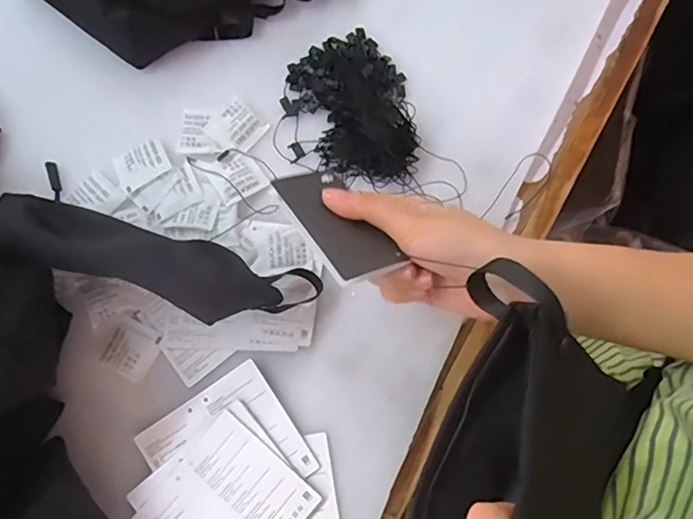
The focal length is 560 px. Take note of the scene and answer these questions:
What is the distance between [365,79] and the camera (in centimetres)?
44.1

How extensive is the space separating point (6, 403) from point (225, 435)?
0.138m

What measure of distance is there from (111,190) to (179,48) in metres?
0.132

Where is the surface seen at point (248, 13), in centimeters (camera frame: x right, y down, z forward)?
(-8.0, -20.3, 45.9)

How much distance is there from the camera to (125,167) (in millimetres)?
438

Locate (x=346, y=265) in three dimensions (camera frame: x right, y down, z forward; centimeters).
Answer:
(0.0, 0.3, 30.7)

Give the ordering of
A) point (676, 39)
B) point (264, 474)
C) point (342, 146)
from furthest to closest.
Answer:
point (676, 39)
point (342, 146)
point (264, 474)

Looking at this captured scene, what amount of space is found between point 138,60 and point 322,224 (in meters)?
0.243

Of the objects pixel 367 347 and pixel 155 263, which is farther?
pixel 367 347

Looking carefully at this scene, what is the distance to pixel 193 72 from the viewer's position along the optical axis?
1.495 feet

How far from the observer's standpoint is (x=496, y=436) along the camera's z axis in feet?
0.942

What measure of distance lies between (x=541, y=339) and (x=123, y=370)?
296 millimetres

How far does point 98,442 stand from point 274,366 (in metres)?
0.136

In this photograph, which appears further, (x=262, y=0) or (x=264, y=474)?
(x=262, y=0)

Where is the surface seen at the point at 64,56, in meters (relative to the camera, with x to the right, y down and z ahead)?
(-0.234, -0.168, 0.462)

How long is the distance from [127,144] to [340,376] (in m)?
0.250

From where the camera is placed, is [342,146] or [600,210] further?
[600,210]

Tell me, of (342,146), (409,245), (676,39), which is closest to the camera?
(409,245)

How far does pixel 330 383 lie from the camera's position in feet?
1.312

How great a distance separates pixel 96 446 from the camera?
39.6 cm

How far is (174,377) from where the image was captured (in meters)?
0.404

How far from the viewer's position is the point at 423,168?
42.5 cm

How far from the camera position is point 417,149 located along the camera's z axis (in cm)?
42.8
